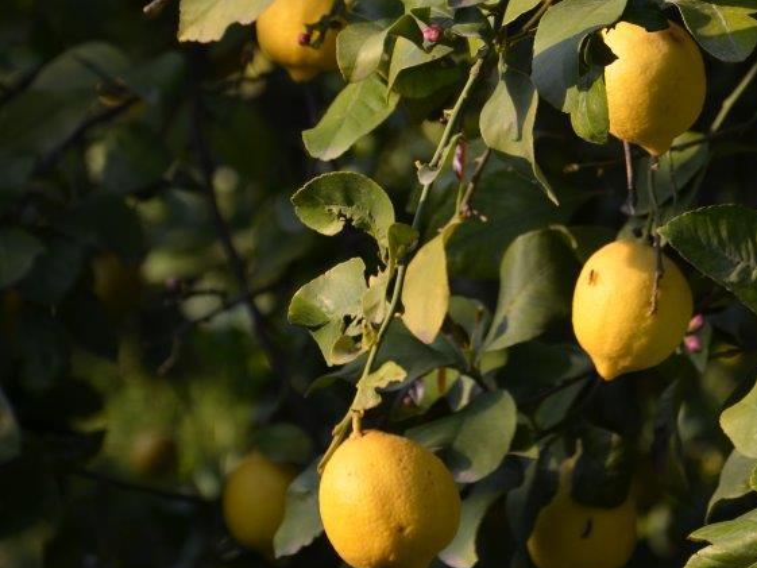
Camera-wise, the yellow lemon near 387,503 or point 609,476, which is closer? the yellow lemon near 387,503
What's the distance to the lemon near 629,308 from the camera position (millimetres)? about 1361 mm
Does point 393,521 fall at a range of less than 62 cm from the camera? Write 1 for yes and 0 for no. 0
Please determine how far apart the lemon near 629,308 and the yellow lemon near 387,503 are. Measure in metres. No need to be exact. about 0.18 m
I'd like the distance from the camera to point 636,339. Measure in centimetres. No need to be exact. about 137 cm
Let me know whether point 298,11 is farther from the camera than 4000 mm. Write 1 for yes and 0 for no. 0
